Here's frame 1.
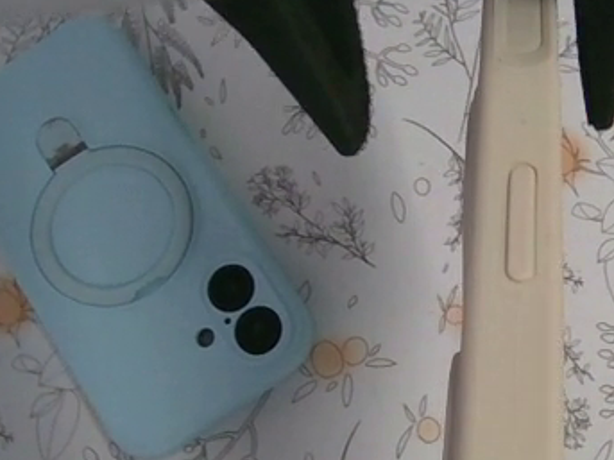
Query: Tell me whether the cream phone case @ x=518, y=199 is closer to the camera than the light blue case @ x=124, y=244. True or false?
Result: True.
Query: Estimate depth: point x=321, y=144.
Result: Approx. 28.9 cm.
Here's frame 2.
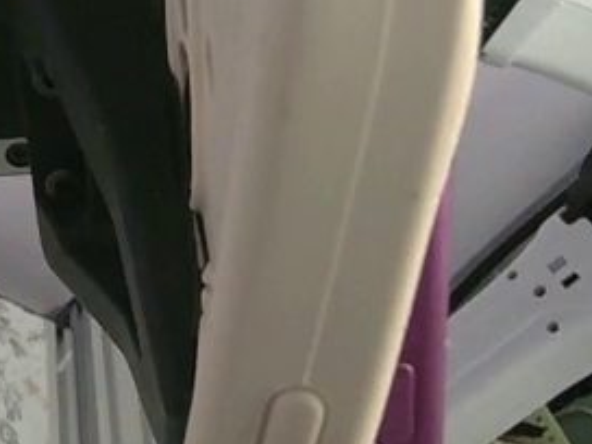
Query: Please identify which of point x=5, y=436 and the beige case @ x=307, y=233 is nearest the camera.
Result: The beige case @ x=307, y=233.
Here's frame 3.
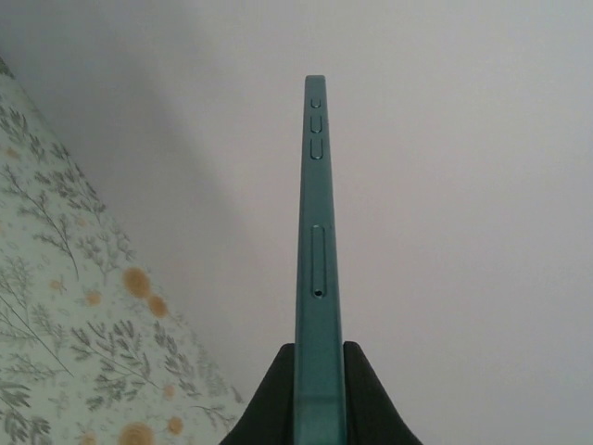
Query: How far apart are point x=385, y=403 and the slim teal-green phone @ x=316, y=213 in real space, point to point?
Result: Approx. 4.8 cm.
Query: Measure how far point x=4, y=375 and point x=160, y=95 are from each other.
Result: Approx. 30.8 cm.
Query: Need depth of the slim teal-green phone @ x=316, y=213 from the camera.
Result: Approx. 9.8 cm.
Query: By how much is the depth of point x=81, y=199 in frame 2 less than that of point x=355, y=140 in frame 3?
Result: 26.8 cm.
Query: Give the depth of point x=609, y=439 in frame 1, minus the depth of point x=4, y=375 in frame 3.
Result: -9.5 cm.
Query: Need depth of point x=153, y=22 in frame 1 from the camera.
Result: Approx. 31.7 cm.
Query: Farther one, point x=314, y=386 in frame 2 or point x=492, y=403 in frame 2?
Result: Point x=492, y=403 in frame 2.
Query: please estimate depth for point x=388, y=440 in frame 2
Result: Approx. 7.6 cm.
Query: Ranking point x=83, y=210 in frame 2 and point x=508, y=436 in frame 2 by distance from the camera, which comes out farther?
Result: Point x=508, y=436 in frame 2.
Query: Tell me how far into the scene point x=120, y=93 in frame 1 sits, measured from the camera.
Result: Approx. 29.9 cm.
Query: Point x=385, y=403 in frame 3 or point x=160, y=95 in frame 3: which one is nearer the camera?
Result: Point x=385, y=403 in frame 3.
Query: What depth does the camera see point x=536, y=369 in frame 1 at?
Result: Approx. 8.3 cm.
